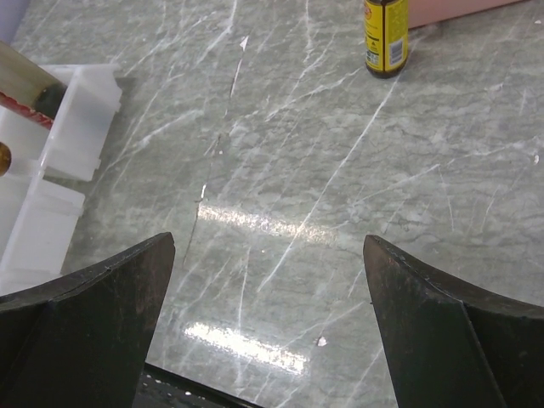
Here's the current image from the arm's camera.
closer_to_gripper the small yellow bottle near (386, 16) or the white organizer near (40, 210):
The small yellow bottle
